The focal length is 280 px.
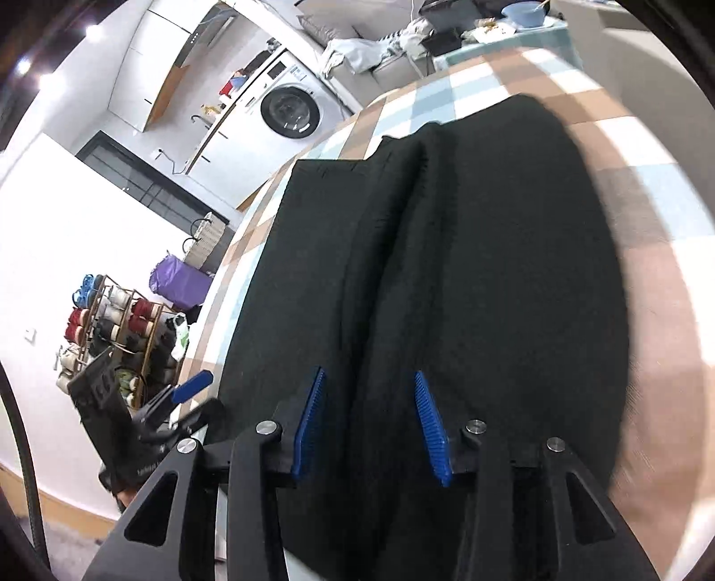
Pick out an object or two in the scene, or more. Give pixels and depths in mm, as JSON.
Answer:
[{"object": "garment", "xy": [469, 250], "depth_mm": 150}]

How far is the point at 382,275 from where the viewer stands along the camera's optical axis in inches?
6.92

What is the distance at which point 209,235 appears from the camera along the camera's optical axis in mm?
1536

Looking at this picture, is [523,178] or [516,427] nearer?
[516,427]

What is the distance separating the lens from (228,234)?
5.456 feet

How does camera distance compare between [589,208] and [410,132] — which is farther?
[410,132]

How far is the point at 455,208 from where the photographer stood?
0.556 feet

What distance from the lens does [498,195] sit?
0.154 meters

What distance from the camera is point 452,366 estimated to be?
12.8cm

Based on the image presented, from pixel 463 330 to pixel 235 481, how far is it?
12.0 centimetres

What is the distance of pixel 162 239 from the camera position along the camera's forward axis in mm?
1732

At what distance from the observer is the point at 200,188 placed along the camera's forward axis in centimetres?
258.5

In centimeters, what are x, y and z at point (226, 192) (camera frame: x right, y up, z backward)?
(-171.8, 140.2, -281.6)

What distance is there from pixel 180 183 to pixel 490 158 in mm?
3359

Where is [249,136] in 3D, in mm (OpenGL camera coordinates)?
(-1176, 1710, -2169)

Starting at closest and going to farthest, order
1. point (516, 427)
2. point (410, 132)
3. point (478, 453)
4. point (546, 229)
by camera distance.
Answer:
point (478, 453) → point (516, 427) → point (546, 229) → point (410, 132)

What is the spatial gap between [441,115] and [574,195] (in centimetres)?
23.4

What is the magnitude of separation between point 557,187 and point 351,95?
2.145 m
